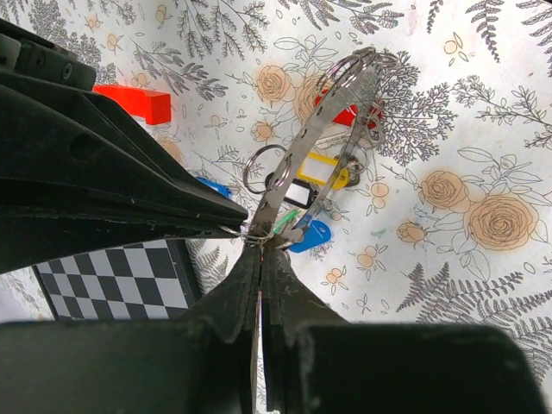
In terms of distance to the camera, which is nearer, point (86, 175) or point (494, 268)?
point (86, 175)

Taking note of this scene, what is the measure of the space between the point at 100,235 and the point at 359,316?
25.7 cm

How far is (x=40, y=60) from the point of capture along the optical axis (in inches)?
4.42

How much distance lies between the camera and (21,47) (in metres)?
0.103

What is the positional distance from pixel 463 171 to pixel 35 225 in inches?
9.41

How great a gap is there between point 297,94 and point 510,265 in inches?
7.52

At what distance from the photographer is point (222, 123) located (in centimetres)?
32.1

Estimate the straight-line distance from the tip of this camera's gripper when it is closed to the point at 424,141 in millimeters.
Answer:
157

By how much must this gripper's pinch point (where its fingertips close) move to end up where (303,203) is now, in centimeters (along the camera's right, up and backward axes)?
(2.5, 2.3, -13.9)

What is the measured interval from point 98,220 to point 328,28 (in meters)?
0.211

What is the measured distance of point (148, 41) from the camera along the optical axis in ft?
1.081

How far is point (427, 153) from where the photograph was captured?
250 mm

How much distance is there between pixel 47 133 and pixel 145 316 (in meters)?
0.395

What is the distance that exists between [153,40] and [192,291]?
0.797ft

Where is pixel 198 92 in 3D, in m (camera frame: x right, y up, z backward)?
(-0.067, 0.099, -0.322)

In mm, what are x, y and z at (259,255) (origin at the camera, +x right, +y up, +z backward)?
(-6, -17, -129)

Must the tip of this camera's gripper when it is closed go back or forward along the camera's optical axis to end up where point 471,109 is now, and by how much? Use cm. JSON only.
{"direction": "forward", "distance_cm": 8.1}

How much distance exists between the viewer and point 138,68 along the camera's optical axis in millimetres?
345

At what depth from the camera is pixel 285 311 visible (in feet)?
0.267

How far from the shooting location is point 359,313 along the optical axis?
31.9 centimetres

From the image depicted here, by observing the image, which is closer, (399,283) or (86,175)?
(86,175)

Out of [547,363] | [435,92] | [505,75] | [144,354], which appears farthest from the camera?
[547,363]

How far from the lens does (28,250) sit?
97mm

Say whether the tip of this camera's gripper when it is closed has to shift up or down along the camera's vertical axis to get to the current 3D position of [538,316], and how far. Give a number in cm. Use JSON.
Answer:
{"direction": "down", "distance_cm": 5.4}

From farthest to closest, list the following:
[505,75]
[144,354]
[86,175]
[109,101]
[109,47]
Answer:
[109,47] > [505,75] > [109,101] > [86,175] > [144,354]

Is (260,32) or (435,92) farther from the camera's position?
(260,32)

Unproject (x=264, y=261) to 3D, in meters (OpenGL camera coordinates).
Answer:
(-0.004, -0.018, -0.123)
